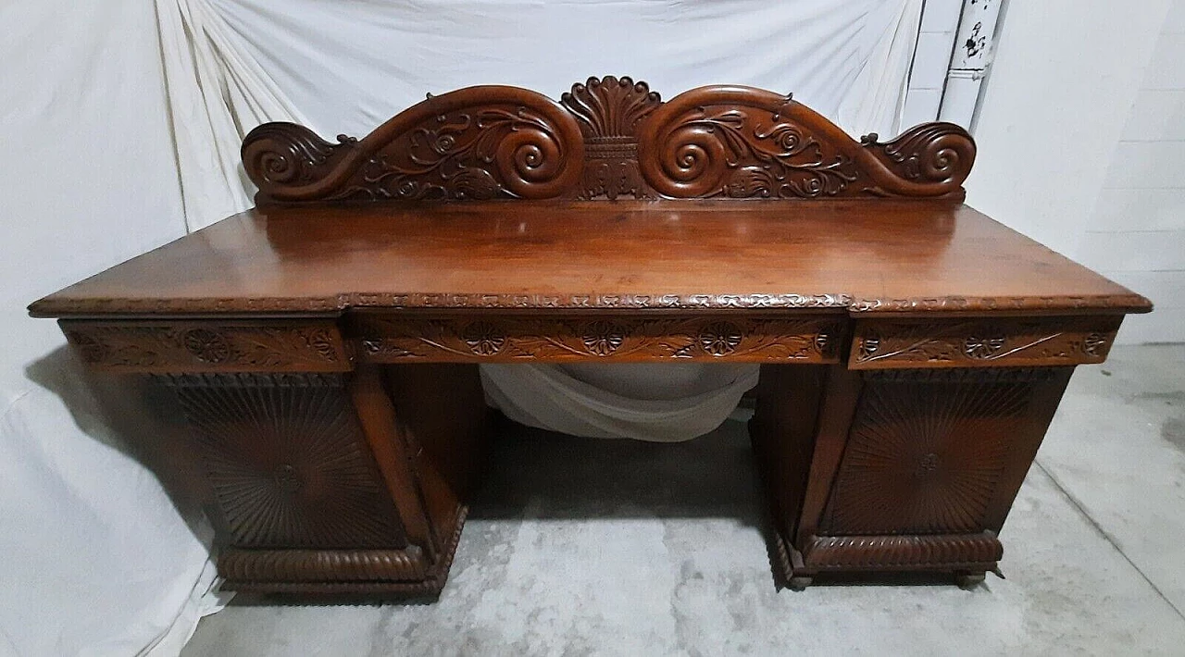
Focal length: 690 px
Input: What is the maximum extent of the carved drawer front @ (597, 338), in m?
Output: 0.86 m
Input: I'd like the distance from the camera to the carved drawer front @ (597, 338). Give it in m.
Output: 1.24 m
